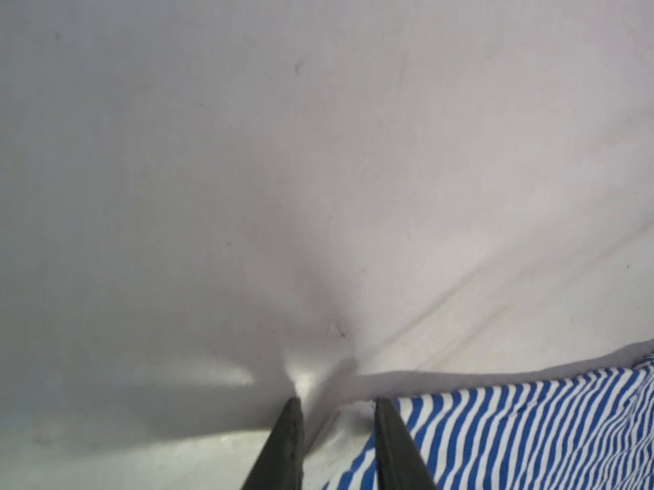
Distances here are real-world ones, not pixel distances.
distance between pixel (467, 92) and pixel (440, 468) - 13.3 centimetres
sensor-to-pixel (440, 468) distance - 13.1 centimetres
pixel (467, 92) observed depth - 8.9 centimetres
